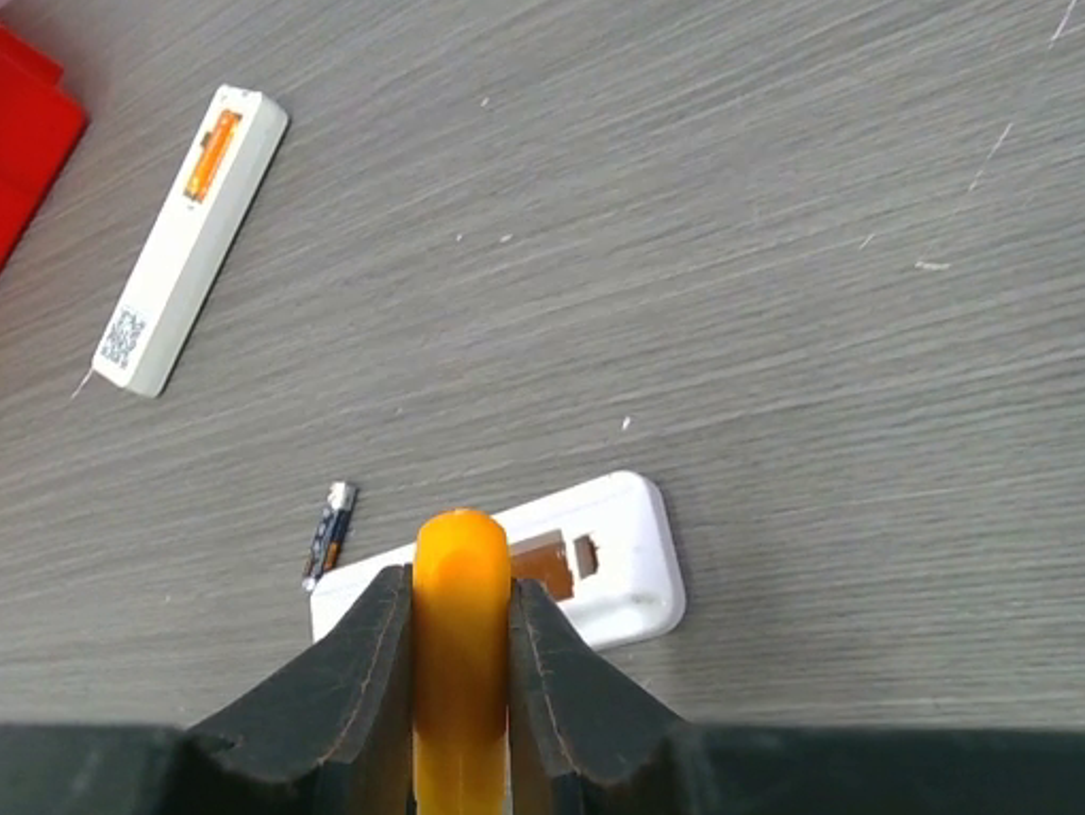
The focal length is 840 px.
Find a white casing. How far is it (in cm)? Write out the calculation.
Position in the image: (181, 258)
Opposite edges: (120, 386), (259, 91)
Span in pixels = sqrt((259 - 120)^2 + (386 - 91)^2) = 326 px
Physical span ≈ 14.8 cm
Depth = focal length * physical span / span in pixels = 840 * 14.8 / 326 = 38.1 cm
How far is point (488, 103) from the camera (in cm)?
32.6
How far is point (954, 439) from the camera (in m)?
0.215
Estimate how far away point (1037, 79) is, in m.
0.222
